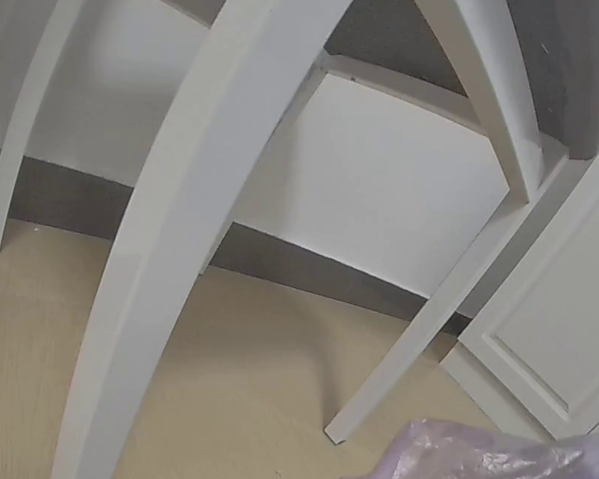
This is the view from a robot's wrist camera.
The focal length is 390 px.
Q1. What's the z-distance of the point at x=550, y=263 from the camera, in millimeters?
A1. 840

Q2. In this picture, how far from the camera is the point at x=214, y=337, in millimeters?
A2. 506

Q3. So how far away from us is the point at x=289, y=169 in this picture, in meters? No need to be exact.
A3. 0.72

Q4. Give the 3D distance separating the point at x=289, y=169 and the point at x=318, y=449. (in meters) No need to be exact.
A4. 0.48

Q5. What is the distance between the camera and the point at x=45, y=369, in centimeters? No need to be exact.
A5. 30

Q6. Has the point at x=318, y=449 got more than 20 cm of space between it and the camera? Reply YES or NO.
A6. YES

